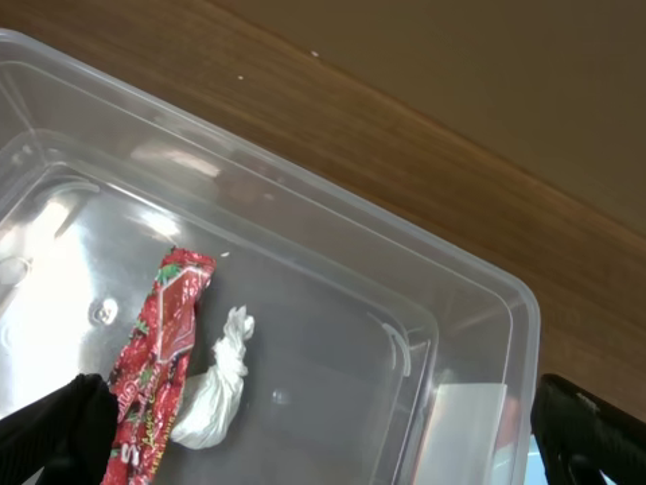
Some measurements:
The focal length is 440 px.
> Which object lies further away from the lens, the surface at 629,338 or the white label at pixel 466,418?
I think the surface at 629,338.
